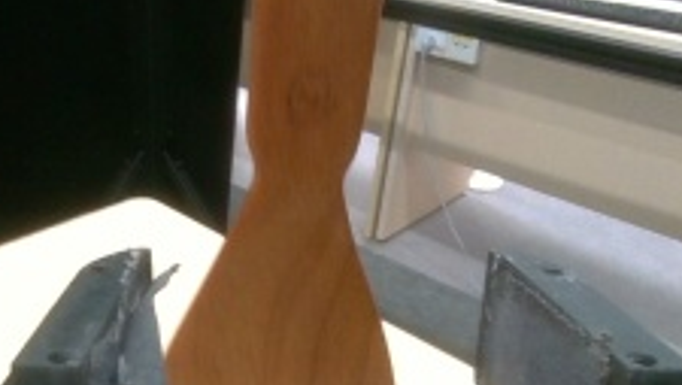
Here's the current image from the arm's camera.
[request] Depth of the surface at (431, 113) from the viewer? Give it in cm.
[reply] about 178.5 cm
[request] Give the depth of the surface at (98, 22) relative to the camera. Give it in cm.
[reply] about 108.0 cm
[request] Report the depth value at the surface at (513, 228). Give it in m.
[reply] about 2.167 m
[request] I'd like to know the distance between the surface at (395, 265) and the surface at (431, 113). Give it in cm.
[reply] about 43.2 cm
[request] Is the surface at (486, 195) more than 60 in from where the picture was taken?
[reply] yes
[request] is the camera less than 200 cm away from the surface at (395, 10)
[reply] yes
